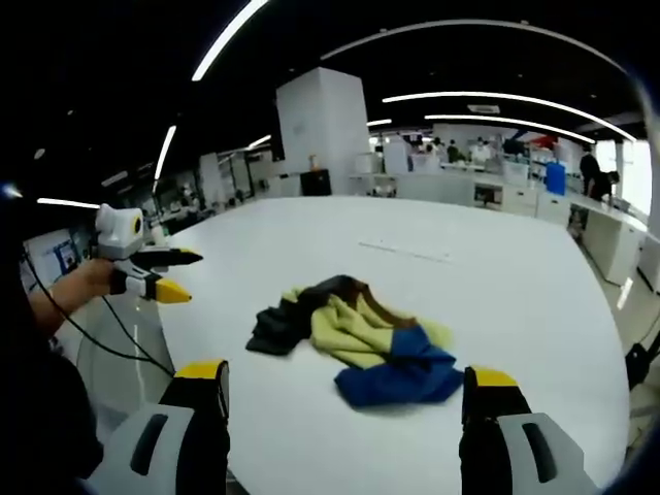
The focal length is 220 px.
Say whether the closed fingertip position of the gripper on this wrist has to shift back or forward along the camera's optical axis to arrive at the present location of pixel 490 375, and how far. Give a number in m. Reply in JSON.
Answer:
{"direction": "back", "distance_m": 0.054}

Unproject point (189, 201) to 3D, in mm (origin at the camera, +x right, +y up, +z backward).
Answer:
(-3790, 1585, -4360)

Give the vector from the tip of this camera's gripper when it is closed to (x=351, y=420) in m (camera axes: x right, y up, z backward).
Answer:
(0.000, -0.124, -0.081)

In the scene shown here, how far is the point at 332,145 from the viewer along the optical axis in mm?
2915

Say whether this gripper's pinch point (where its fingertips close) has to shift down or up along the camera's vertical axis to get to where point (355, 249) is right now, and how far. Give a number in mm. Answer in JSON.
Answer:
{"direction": "up", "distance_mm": 101}

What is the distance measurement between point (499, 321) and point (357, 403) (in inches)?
10.46

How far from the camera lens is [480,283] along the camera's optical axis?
0.394 m

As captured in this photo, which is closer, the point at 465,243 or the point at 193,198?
the point at 465,243

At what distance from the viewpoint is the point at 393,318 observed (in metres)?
0.328

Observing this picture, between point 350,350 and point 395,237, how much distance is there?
0.442 meters

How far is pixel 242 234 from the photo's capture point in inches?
37.23

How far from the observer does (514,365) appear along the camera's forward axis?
211 millimetres

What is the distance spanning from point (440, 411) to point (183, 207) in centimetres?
596.3

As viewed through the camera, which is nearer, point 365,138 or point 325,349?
point 325,349

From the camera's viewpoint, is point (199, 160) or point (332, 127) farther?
point (199, 160)

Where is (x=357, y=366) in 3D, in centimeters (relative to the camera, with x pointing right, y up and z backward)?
(2.2, -13.8, -27.5)

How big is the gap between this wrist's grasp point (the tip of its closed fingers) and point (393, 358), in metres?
0.154

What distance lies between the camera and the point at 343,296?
36.4 cm

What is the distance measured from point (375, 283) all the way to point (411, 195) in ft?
2.997

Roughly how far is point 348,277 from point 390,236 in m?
0.336

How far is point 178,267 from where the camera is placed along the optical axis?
0.725 meters

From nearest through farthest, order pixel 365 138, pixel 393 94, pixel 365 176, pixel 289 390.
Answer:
pixel 289 390
pixel 365 176
pixel 365 138
pixel 393 94

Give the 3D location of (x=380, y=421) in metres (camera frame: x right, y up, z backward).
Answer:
(0.044, -0.178, -0.201)

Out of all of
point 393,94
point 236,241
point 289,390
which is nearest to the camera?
point 289,390

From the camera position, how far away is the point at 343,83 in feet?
8.877

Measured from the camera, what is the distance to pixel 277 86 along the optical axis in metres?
2.858

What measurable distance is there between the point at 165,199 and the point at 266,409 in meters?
5.833
